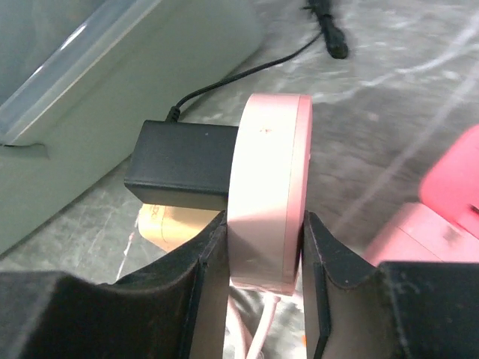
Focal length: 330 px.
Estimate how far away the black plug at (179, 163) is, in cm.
15.5
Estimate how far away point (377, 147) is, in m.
0.22
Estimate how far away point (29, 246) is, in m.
0.33
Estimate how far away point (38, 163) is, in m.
0.21
